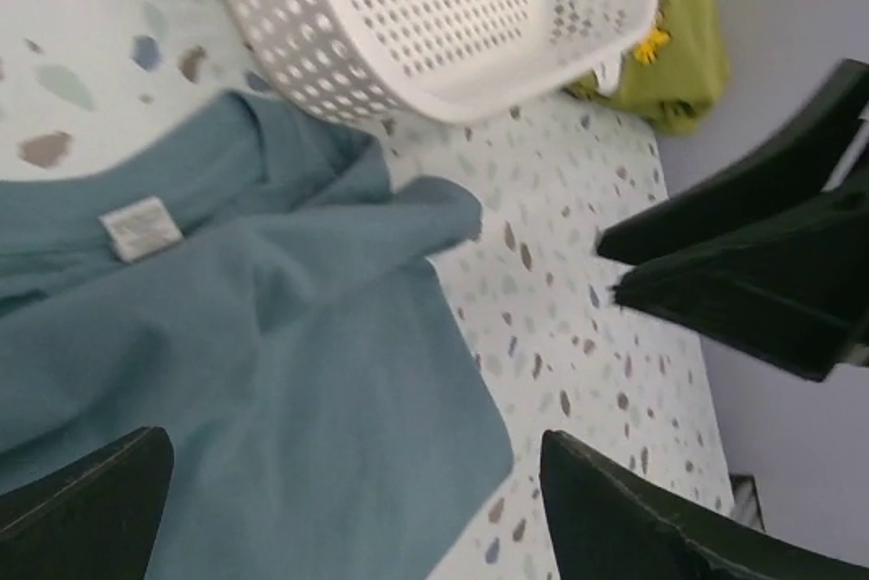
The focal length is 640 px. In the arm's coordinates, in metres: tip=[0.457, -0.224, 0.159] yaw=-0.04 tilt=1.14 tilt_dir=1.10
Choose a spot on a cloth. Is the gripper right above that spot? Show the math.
Cloth: at (288, 339)
Going straight down, the gripper lands at: (119, 432)
Gap right in the picture ~ 0.067 m
Gap up in the picture ~ 0.041 m
Picture right, in the arm's axes = (cos(yaw), sin(yaw)) = (cos(-0.04), sin(-0.04)) = (0.999, -0.040)
Picture up, in the arm's axes = (-sin(yaw), cos(yaw)) = (0.040, 0.999)
Move = gap right * picture right + gap up * picture up = 0.067 * (0.999, -0.040) + 0.041 * (0.040, 0.999) = (0.069, 0.038) m
Goal = tip + move = (0.457, -0.224) + (0.069, 0.038) = (0.526, -0.186) m
Distance to move = sqrt(0.069**2 + 0.038**2) = 0.079 m
Lined up (within 0.02 m)? 0.079 >= 0.02, so no
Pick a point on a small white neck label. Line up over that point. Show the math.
Small white neck label: at (140, 228)
Going straight down, the gripper lands at: (119, 432)
Gap right in the picture ~ 0.000 m
Gap up in the picture ~ 0.081 m
Picture right, in the arm's axes = (cos(yaw), sin(yaw)) = (cos(-0.04), sin(-0.04)) = (0.999, -0.040)
Picture up, in the arm's axes = (-sin(yaw), cos(yaw)) = (0.040, 0.999)
Move = gap right * picture right + gap up * picture up = 0.000 * (0.999, -0.040) + 0.081 * (0.040, 0.999) = (0.003, 0.081) m
Goal = tip + move = (0.457, -0.224) + (0.003, 0.081) = (0.460, -0.143) m
Distance to move = sqrt(0.003**2 + 0.081**2) = 0.081 m
Lined up before moving (within 0.02 m)? 0.081 >= 0.02, so no
